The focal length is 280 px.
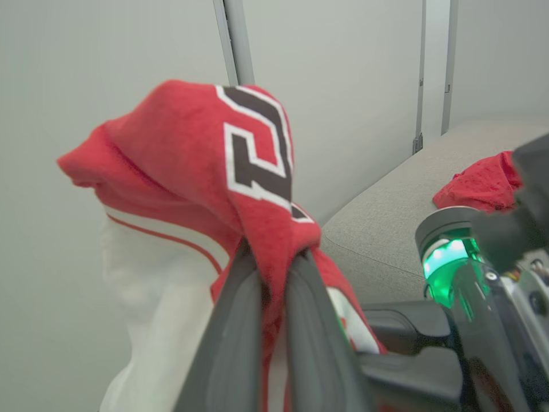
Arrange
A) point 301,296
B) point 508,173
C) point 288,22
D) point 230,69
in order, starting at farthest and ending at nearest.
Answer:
point 288,22
point 230,69
point 508,173
point 301,296

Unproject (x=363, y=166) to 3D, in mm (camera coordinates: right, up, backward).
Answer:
(367, 165, -1133)

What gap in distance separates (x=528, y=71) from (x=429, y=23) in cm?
47.5

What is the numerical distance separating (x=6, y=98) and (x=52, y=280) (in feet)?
0.955

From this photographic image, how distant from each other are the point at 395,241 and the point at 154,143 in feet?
1.457

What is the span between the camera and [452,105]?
1.348 meters

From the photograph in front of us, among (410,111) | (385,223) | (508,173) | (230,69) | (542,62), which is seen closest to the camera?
(508,173)

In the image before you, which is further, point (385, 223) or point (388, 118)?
point (388, 118)

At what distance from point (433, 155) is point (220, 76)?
583 mm

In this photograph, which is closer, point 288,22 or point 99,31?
point 99,31

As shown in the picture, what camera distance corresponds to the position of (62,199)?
17.71 inches

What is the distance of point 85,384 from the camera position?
542 mm

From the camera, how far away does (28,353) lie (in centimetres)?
46.2

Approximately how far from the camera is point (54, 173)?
43.3 centimetres

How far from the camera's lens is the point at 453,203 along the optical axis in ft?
1.420

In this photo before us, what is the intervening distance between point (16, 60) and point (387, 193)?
671mm

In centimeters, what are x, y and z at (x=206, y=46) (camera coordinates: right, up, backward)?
(-14.0, 32.8, -55.9)

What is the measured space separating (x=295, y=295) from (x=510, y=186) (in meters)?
0.460

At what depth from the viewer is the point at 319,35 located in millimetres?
773

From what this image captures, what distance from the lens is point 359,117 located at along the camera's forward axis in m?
1.025

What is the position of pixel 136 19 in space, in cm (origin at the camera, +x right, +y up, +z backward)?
(-23.6, 32.0, -45.9)

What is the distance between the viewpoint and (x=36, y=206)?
0.427 metres

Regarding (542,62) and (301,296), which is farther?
(542,62)
